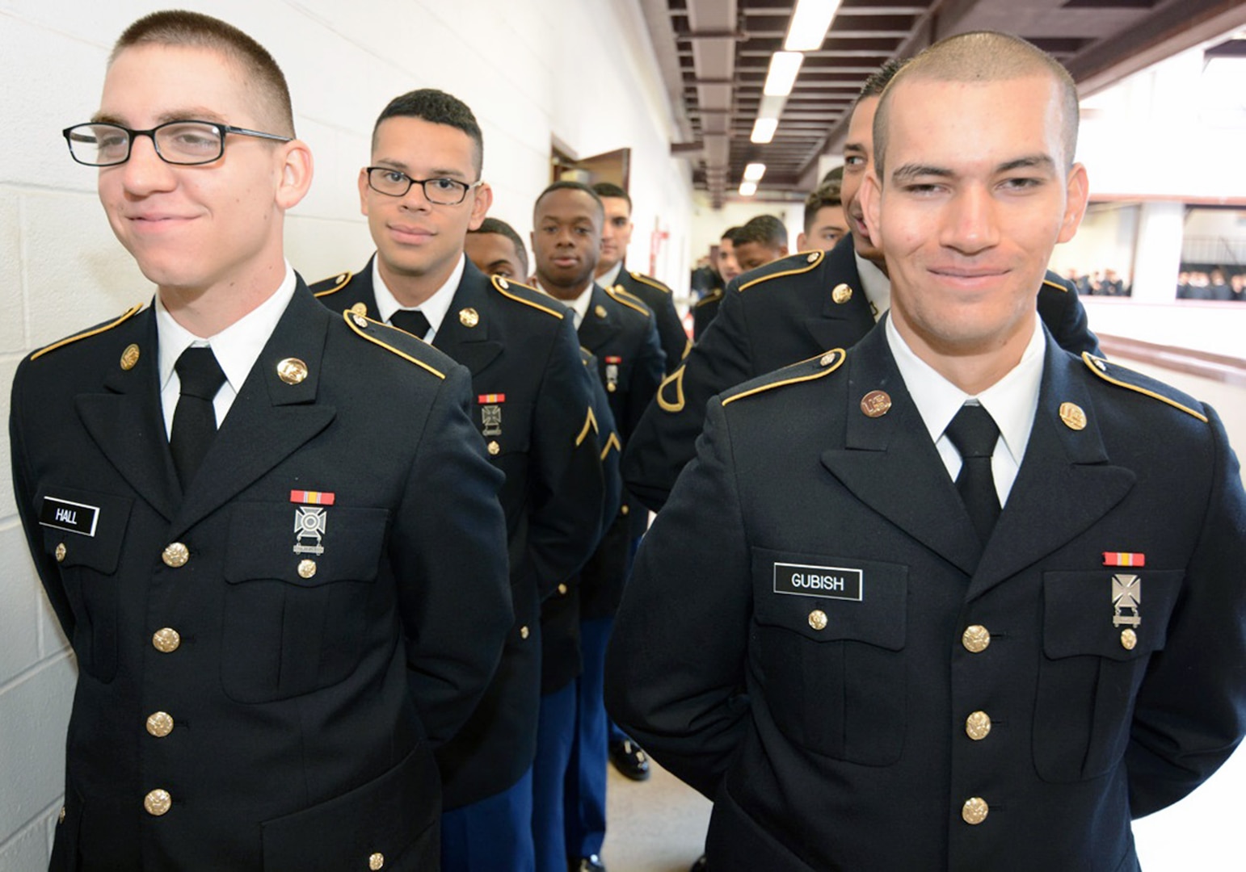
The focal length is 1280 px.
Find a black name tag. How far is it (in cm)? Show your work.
Pixel: (818, 580)
Edge pixels: (775, 577), (862, 585)
Size in pixels = sqrt((862 - 775)^2 + (585 - 577)^2) = 87 px
Physical size ≈ 7.1 cm
Distance = focal length * physical size / size in pixels = 1280 * 7.1 / 87 = 104.5 cm
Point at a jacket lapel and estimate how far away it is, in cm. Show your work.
Pixel: (1054, 479)
Edge pixels: (974, 596), (1084, 364)
Size in pixels = sqrt((1084 - 974)^2 + (596 - 364)^2) = 257 px
Physical size ≈ 20.4 cm
Distance = focal length * physical size / size in pixels = 1280 * 20.4 / 257 = 101.6 cm
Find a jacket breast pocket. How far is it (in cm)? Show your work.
Pixel: (1096, 664)
Edge pixels: (1061, 781), (1123, 569)
Size in pixels = sqrt((1123 - 1061)^2 + (781 - 569)^2) = 221 px
Physical size ≈ 17.5 cm
Distance = focal length * physical size / size in pixels = 1280 * 17.5 / 221 = 101.4 cm
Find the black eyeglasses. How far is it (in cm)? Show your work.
Pixel: (163, 139)
Edge pixels: (66, 141), (288, 139)
Size in pixels = sqrt((288 - 66)^2 + (141 - 139)^2) = 222 px
Physical size ≈ 18.7 cm
Distance = focal length * physical size / size in pixels = 1280 * 18.7 / 222 = 107.8 cm
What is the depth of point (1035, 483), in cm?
100.8
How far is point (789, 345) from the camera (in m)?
1.551
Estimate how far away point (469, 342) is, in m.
1.646
